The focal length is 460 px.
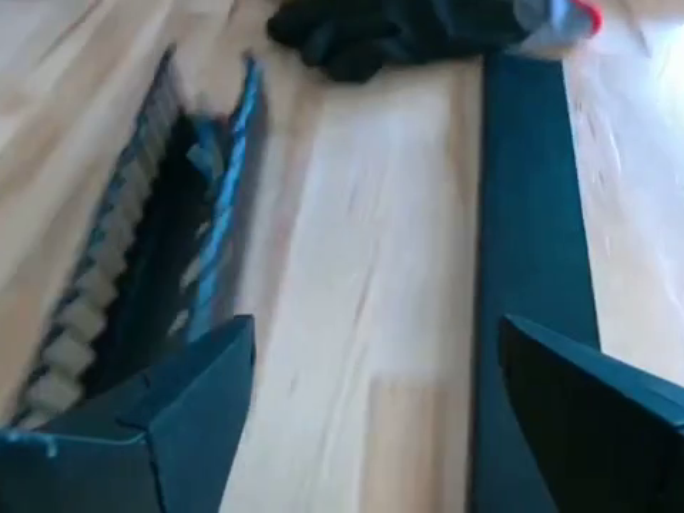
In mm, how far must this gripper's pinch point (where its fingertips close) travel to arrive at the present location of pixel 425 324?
106

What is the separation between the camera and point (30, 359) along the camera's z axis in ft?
0.641

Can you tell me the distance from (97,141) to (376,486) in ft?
0.799

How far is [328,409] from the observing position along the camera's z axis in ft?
0.615

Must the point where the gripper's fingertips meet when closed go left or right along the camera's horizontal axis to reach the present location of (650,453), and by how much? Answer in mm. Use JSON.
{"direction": "right", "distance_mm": 32}

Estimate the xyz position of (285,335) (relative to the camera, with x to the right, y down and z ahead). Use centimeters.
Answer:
(-2.5, 3.5, 20.6)

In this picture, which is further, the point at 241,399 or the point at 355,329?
the point at 355,329

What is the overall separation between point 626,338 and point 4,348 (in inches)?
10.90

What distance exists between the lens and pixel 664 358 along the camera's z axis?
0.671ft

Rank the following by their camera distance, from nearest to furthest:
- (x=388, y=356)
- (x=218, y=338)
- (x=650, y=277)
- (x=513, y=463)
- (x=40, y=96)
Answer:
(x=218, y=338), (x=513, y=463), (x=388, y=356), (x=650, y=277), (x=40, y=96)

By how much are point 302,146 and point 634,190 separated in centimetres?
19.1

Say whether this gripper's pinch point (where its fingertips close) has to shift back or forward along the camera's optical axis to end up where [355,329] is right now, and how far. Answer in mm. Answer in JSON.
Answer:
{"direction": "forward", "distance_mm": 99}

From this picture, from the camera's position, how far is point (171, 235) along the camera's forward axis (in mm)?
227

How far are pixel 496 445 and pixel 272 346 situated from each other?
0.099 meters

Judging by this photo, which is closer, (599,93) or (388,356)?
(388,356)

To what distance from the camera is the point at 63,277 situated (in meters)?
0.219

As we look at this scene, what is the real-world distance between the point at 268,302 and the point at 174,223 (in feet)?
0.215

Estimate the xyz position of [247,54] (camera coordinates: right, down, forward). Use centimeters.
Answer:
(-6.7, -14.3, 32.5)

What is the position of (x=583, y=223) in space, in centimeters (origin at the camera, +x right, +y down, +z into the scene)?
(12.7, -1.8, 24.2)

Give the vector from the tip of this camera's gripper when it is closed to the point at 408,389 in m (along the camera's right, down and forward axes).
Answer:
(0.019, 0.037, 0.084)

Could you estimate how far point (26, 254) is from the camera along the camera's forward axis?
0.226 m

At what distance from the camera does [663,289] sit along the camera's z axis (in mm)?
224

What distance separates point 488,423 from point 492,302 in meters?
0.056

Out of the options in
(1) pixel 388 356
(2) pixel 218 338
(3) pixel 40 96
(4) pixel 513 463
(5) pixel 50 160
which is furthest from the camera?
(3) pixel 40 96

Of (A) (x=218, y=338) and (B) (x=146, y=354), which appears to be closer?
(A) (x=218, y=338)

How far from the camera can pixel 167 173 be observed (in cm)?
24.6

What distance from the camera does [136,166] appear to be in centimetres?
22.3
